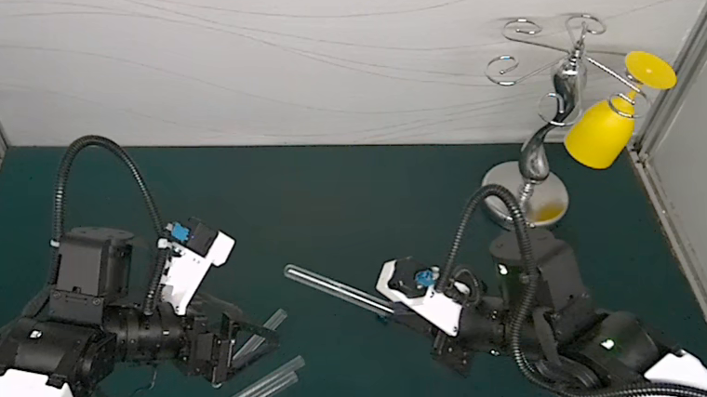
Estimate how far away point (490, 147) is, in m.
1.27
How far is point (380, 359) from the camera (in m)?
0.97
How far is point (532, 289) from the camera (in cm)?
57.8
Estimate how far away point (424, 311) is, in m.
0.67
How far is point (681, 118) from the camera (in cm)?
119.7
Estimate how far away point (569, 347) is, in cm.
57.6
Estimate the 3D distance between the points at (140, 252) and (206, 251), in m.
0.07
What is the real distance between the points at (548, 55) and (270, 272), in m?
0.51
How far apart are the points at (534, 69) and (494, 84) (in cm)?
5.9
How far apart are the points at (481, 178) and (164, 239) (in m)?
0.68
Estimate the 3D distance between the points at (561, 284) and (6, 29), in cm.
91.3
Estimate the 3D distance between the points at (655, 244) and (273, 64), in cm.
70.0
